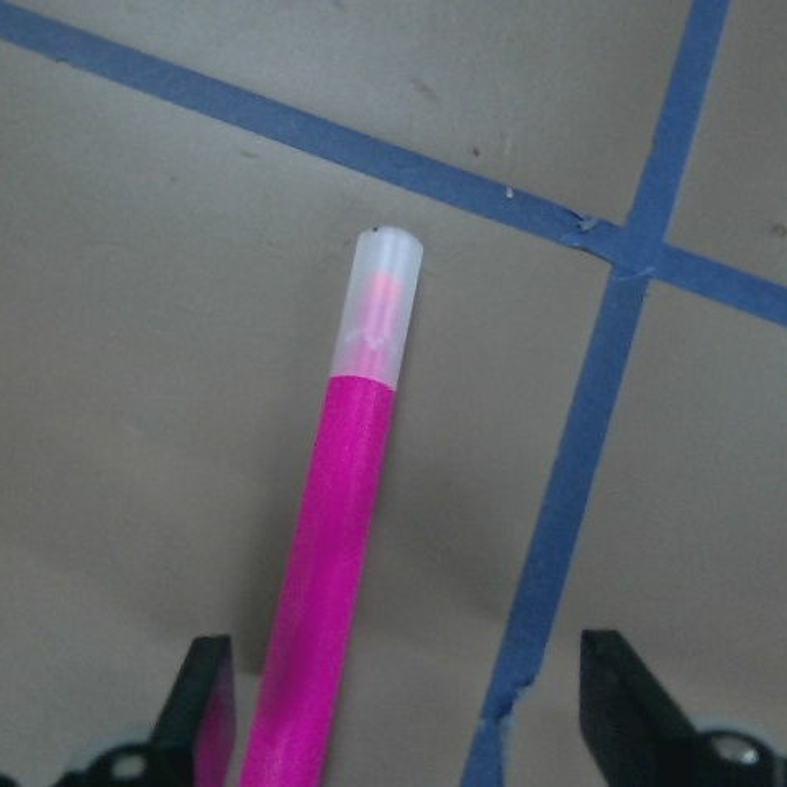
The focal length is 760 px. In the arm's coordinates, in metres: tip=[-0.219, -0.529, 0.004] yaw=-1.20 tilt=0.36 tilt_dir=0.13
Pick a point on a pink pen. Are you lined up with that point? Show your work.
Pink pen: pixel (320, 589)
Where the gripper would land: (400, 665)
Offset right in the image ≈ -0.017 m
Offset up in the image ≈ 0.016 m
Image right, in the arm's axes = (cos(yaw), sin(yaw)) = (cos(-1.20), sin(-1.20)) = (0.362, -0.932)
Image up, in the arm's axes = (-sin(yaw), cos(yaw)) = (0.932, 0.362)
Move = offset right × image right + offset up × image up = -0.017 × (0.362, -0.932) + 0.016 × (0.932, 0.362) = (0.009, 0.022) m
Goal = tip + move = (-0.219, -0.529) + (0.009, 0.022) = (-0.210, -0.507) m
Length of the move = √(0.009² + 0.022²) = 0.024 m
Lined up (within 0.02 m)? 0.024 ≥ 0.02, so no
